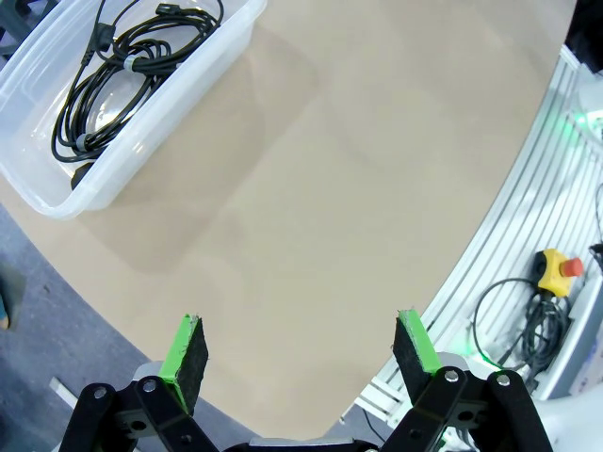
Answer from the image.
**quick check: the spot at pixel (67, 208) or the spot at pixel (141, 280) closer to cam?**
the spot at pixel (67, 208)

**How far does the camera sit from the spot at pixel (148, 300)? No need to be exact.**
371 millimeters

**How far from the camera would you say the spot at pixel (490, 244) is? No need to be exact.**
585 millimeters

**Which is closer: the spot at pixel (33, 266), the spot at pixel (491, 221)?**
the spot at pixel (491, 221)

